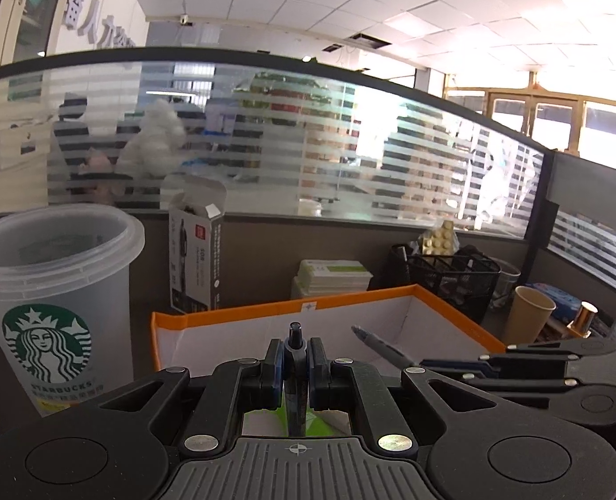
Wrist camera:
Point (403, 14) is how far from the camera (cm)? 299.1 cm.
Distance of point (432, 38) relative to point (221, 195) (cm)? 456.9 cm.
Depth to point (197, 125), please. I need it in cm. 38.2 cm.
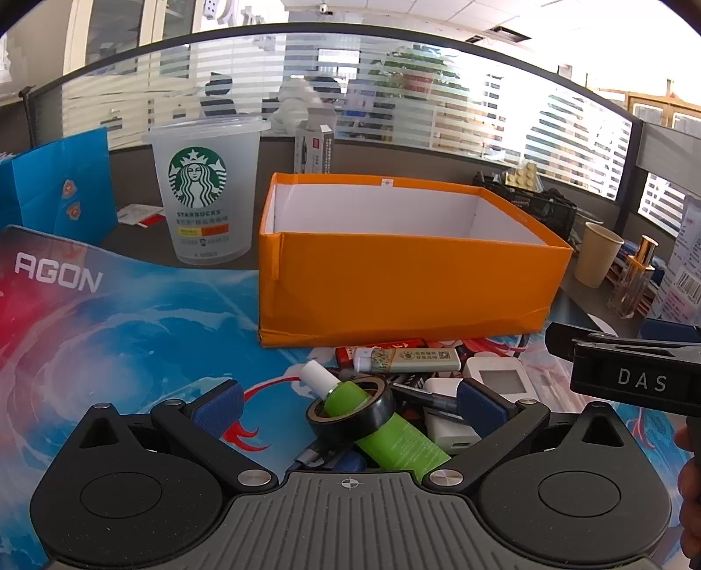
Point (296, 95) is how far from the camera (cm)? 48.1 cm.
Distance of point (600, 314) relative to point (296, 95) (cm)? 59.6 cm.
Depth to point (490, 471), please. I need it in cm. 6.2 cm.
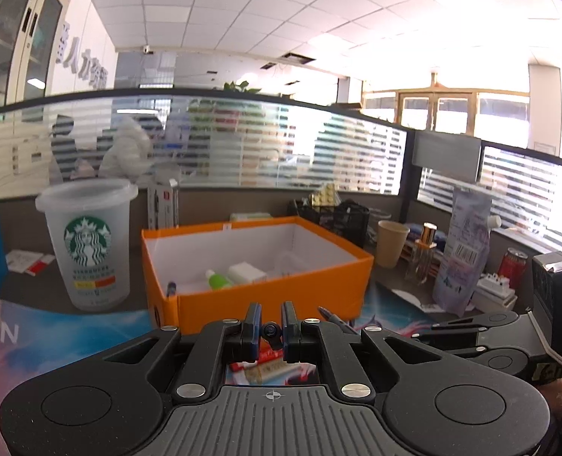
Point (290, 201) is how far from the camera (cm)? 67.9 cm.
Distance of point (350, 310) relative to point (235, 348) (cm)? 33.5 cm.
Depth to point (432, 174), please. I need it in cm. 74.2 cm.
